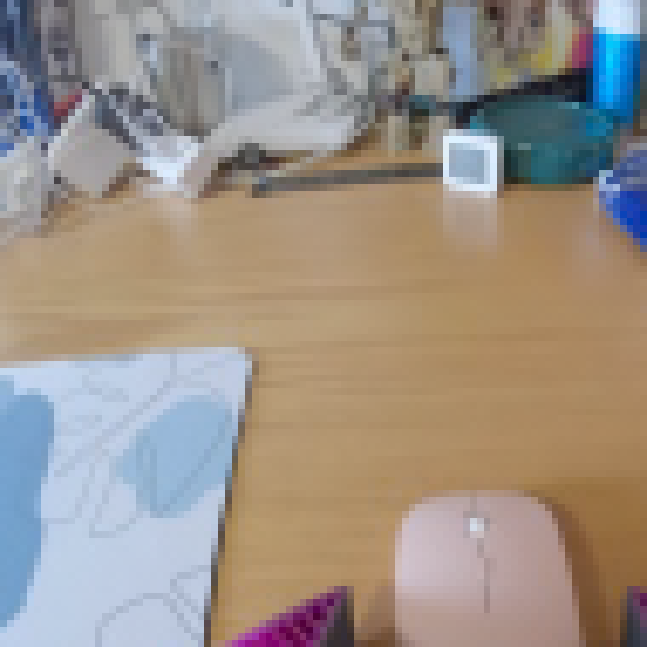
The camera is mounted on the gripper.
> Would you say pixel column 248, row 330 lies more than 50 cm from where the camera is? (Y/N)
N
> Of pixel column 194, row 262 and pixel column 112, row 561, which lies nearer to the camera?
pixel column 112, row 561
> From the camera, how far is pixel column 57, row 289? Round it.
43 cm
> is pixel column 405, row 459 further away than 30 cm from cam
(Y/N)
N
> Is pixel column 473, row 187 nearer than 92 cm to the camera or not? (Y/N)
Y
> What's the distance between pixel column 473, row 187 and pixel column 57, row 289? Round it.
33 cm
